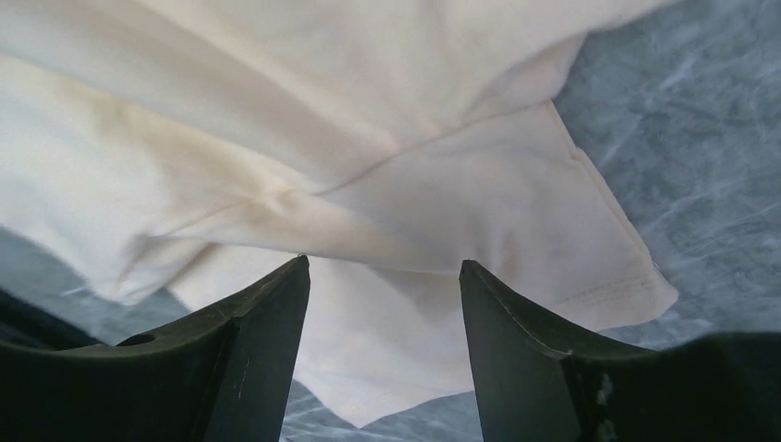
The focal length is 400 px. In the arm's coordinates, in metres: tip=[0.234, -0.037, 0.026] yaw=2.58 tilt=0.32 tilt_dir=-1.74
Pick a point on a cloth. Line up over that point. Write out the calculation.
Cloth: pixel (237, 133)
Where the gripper would land: (387, 248)
Offset right in the image ≈ -0.052 m
Offset up in the image ≈ 0.047 m
Image right, in the arm's axes = (cos(yaw), sin(yaw)) = (cos(2.58), sin(2.58)) = (-0.846, 0.533)
Image up, in the arm's axes = (-sin(yaw), cos(yaw)) = (-0.533, -0.846)
Move = offset right * image right + offset up * image up = -0.052 * (-0.846, 0.533) + 0.047 * (-0.533, -0.846) = (0.019, -0.067) m
Target = tip + move = (0.234, -0.037) + (0.019, -0.067) = (0.253, -0.104) m
Distance to move = sqrt(0.019^2 + (-0.067)^2) = 0.070 m
Lined up before moving (within 0.02 m)? 0.070 >= 0.02, so no
